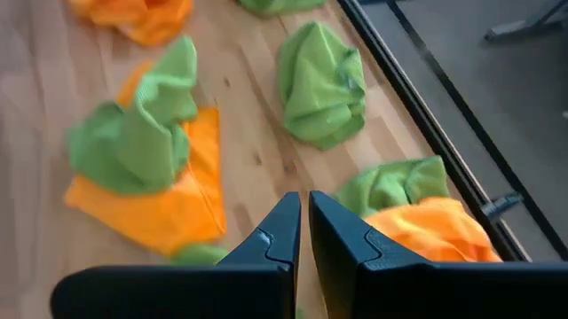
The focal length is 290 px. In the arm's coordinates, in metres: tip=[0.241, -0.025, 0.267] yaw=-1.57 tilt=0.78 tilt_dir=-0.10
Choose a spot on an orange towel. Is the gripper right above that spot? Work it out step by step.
Orange towel: pixel (430, 226)
Spot straight below the gripper: (267, 260)
Offset right in the picture ≈ 0.191 m
Offset up in the picture ≈ 0.037 m
Picture right, in the arm's axes = (cos(yaw), sin(yaw)) = (cos(-1.57), sin(-1.57)) = (0.001, -1.000)
Picture up, in the arm's axes = (-sin(yaw), cos(yaw)) = (1.000, 0.001)
Move = offset right × picture right + offset up × picture up = 0.191 × (0.001, -1.000) + 0.037 × (1.000, 0.001) = (0.037, -0.191) m
Goal = tip + move = (0.241, -0.025) + (0.037, -0.191) = (0.278, -0.216) m
Distance to move = √(0.037² + (-0.191)²) = 0.195 m
Lined up (within 0.02 m)? 0.195 ≥ 0.02, so no
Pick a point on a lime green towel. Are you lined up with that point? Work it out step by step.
Lime green towel: pixel (320, 66)
Spot straight below the gripper: (267, 260)
Offset right in the picture ≈ 0.072 m
Offset up in the picture ≈ 0.282 m
Picture right, in the arm's axes = (cos(yaw), sin(yaw)) = (cos(-1.57), sin(-1.57)) = (0.001, -1.000)
Picture up, in the arm's axes = (-sin(yaw), cos(yaw)) = (1.000, 0.001)
Move = offset right × picture right + offset up × picture up = 0.072 × (0.001, -1.000) + 0.282 × (1.000, 0.001) = (0.282, -0.072) m
Goal = tip + move = (0.241, -0.025) + (0.282, -0.072) = (0.523, -0.097) m
Distance to move = √(0.282² + (-0.072)²) = 0.291 m
Lined up (within 0.02 m)? 0.291 ≥ 0.02, so no
